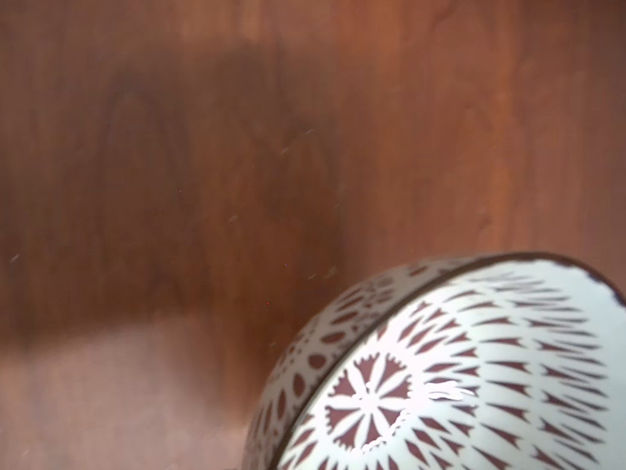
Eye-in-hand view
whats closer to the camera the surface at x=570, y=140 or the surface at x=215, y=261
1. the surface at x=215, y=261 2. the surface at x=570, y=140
1
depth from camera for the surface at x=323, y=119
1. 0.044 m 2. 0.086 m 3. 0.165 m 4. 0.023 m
3
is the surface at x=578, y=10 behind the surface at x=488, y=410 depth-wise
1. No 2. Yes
2
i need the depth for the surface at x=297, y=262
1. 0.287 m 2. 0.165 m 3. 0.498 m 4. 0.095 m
2
